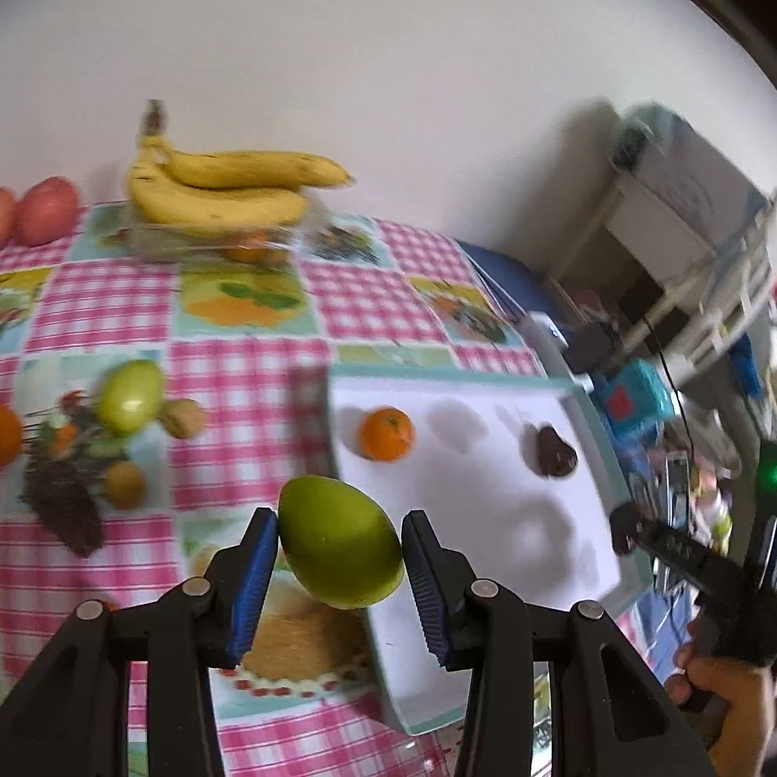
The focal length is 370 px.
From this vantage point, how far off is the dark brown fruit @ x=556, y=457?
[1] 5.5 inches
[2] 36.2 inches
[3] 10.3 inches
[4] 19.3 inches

3

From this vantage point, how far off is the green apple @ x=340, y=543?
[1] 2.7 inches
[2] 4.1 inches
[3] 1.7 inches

2

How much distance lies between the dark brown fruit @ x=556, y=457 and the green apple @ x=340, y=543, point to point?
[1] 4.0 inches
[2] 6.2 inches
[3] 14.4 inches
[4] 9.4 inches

4

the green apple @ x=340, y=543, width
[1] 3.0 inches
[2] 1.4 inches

2

